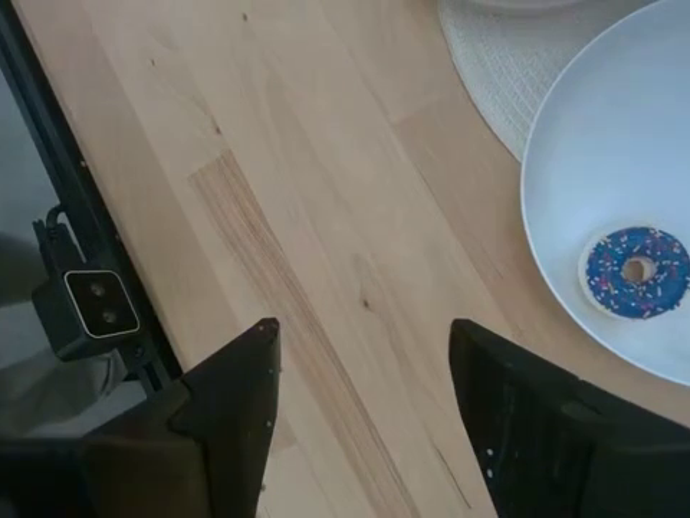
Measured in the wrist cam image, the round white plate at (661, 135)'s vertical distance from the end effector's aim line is 1.2 inches up.
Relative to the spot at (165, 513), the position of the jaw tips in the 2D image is higher.
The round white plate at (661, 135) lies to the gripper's right.
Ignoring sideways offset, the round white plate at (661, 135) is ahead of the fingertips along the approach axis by 6.1 inches.
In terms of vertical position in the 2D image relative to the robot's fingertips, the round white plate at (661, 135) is further up.
